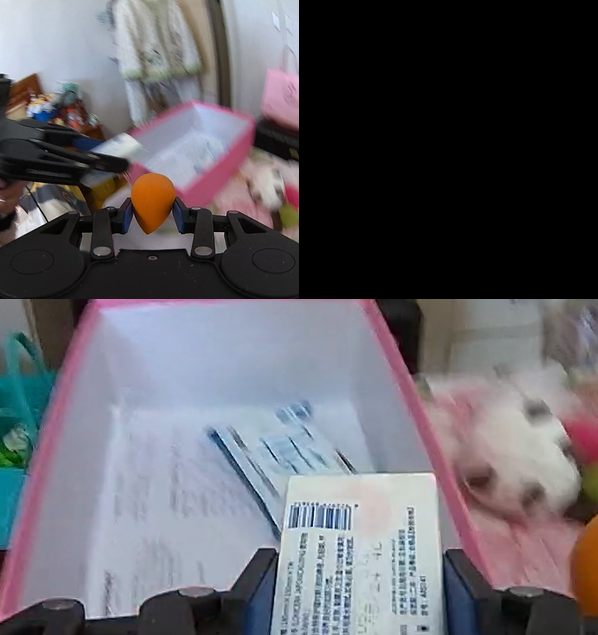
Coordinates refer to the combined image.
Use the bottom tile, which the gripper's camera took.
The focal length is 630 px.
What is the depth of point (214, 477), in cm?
43.7
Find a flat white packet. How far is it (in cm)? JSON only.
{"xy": [363, 598], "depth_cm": 12.8}
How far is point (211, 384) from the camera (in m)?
0.481
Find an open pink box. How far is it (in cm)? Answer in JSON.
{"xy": [47, 488], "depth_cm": 28.6}
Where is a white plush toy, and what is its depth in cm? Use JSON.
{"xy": [518, 447], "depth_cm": 39.6}
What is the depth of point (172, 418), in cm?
48.3
